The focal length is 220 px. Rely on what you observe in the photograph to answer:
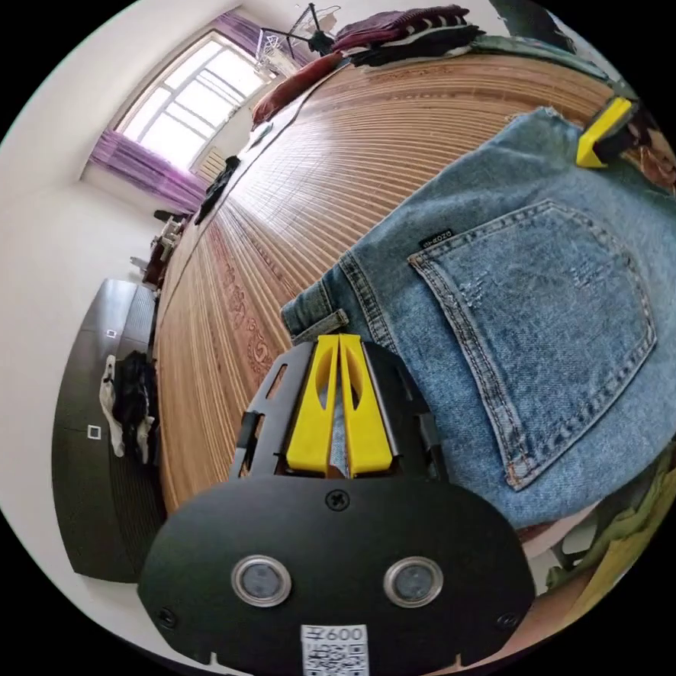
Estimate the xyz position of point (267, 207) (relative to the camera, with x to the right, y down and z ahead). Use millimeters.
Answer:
(-238, -439, 622)

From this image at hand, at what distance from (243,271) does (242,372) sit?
31.2 cm

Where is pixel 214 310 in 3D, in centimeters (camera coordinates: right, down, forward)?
(-41.5, -9.3, 65.1)

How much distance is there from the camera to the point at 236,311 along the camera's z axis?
0.542 m

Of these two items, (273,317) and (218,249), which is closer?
(273,317)

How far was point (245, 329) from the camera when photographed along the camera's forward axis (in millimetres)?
493

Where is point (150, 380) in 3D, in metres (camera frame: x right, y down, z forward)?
(-1.178, 0.270, 1.030)

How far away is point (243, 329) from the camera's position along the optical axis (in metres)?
0.499

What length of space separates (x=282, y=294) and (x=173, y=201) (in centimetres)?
571.0

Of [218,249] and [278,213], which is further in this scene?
[218,249]

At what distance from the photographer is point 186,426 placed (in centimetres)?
62.6

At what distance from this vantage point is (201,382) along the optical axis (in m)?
0.603

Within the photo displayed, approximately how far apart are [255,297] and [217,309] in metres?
0.245

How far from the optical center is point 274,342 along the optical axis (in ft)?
1.347

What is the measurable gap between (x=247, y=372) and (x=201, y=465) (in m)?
0.386

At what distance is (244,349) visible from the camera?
18.70 inches

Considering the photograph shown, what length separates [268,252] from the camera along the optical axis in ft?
1.714

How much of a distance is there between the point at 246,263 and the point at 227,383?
0.347 meters

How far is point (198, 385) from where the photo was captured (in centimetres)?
61.1

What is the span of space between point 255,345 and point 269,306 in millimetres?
91
